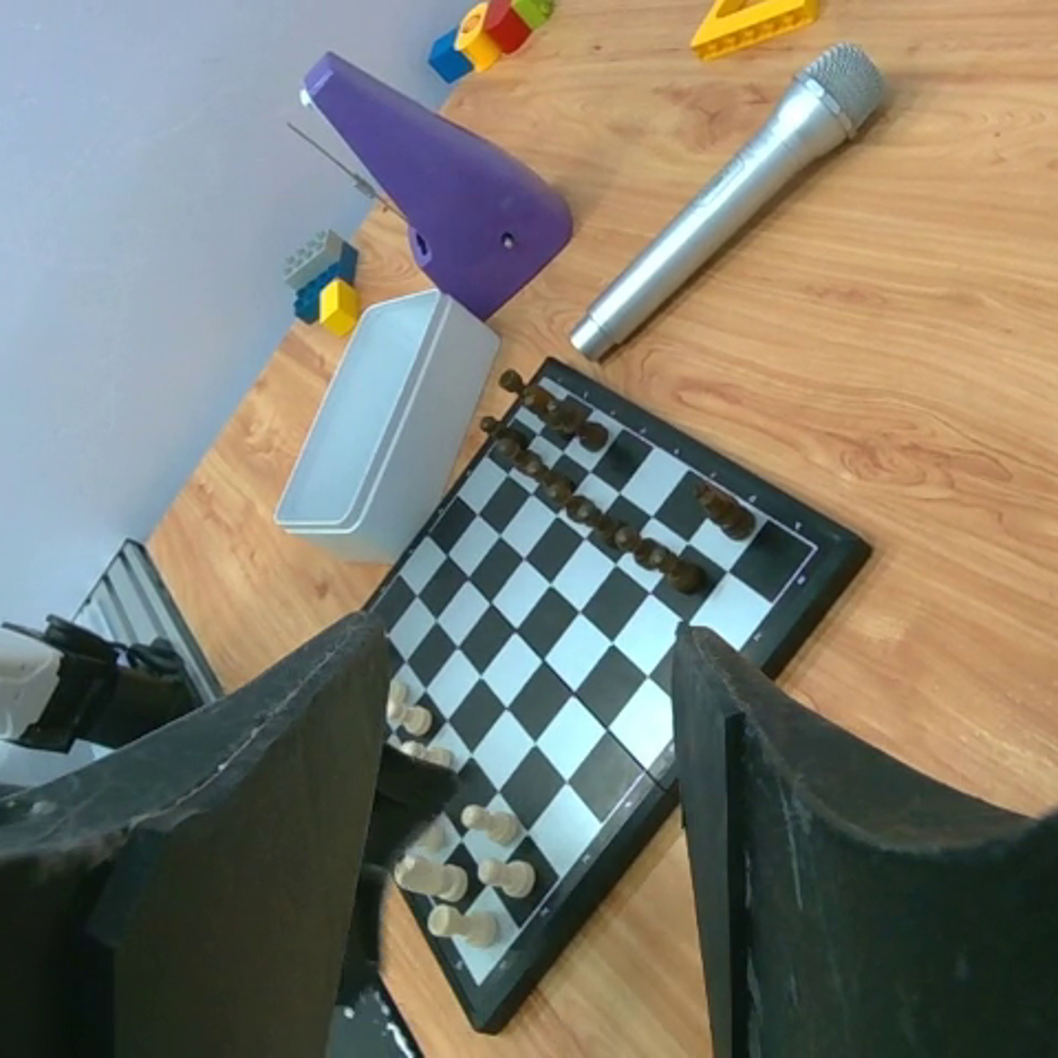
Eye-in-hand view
> Estimate the actual length of the white bin.
8 in
> Tell me: the white bin or the chessboard, which is nearer the camera?
the chessboard
> Give me the direct distance from the white bin seen at (369, 483) to the chessboard seen at (530, 618).
6 in
